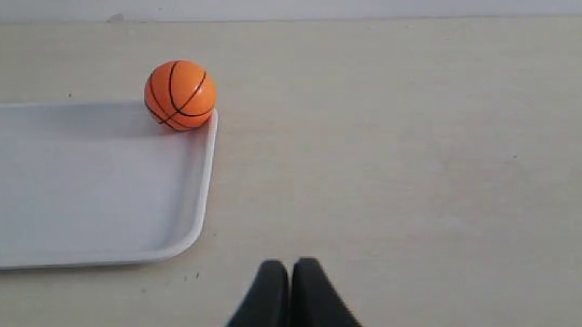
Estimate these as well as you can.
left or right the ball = Left.
